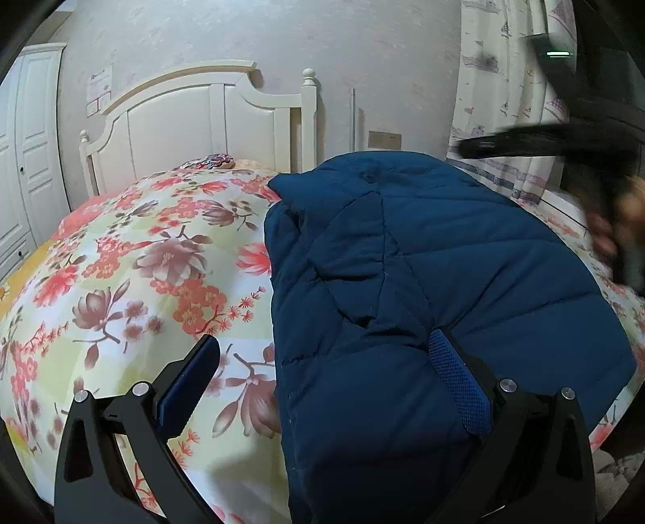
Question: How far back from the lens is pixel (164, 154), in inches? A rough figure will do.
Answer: 41 in

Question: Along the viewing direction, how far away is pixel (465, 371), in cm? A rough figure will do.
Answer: 8 cm

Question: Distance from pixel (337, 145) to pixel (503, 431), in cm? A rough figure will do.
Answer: 127 cm

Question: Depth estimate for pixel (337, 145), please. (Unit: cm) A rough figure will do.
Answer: 114 cm

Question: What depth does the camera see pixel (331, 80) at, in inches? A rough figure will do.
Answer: 37 in

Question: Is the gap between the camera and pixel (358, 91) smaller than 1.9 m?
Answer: Yes

